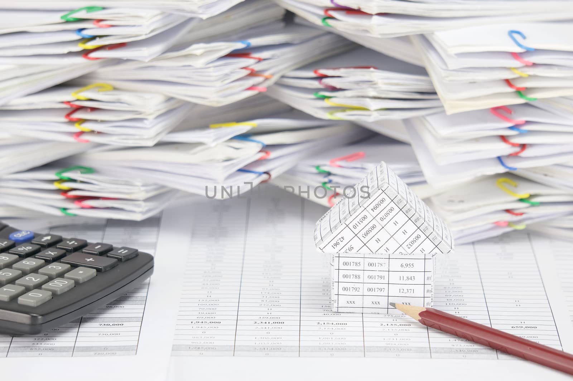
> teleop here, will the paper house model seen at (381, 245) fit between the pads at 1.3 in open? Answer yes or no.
No
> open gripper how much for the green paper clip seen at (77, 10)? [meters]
0.007 m
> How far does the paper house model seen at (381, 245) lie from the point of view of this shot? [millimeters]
525 mm
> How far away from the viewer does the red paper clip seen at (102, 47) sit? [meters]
0.580 m
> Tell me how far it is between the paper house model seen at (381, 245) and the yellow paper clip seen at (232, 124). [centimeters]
14.0 cm
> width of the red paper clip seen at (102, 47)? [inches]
0.3 in
